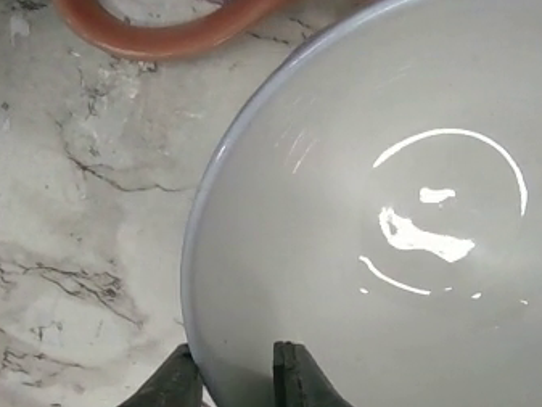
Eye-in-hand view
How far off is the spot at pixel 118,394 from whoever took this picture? 8.4 inches
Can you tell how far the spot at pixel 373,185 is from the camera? 5.9 inches
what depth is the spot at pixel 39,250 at 7.7 inches
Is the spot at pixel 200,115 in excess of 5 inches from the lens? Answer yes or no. yes
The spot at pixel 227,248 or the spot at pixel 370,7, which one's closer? the spot at pixel 370,7
